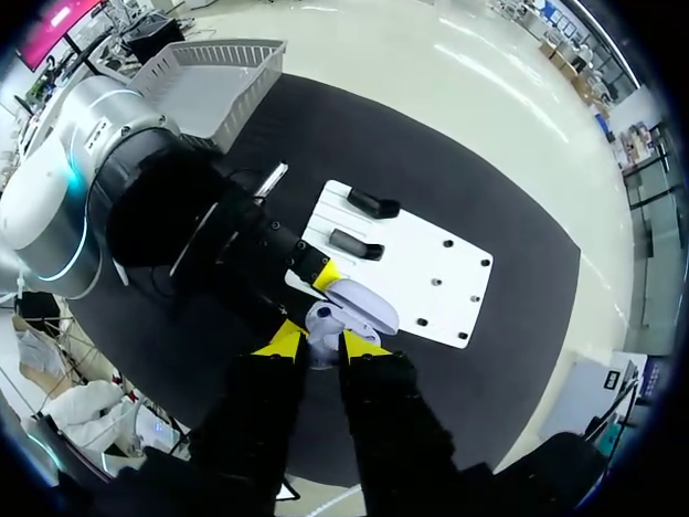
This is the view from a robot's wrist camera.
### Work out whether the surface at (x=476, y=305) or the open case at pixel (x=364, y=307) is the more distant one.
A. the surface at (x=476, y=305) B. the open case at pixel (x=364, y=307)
A.

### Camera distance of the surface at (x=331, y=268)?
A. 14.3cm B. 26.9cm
A.

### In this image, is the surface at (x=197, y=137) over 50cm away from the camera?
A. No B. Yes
A.

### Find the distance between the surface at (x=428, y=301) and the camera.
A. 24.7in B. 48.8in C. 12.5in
C.

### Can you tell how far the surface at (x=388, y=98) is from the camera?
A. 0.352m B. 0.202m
A.

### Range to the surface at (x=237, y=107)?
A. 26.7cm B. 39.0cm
A.

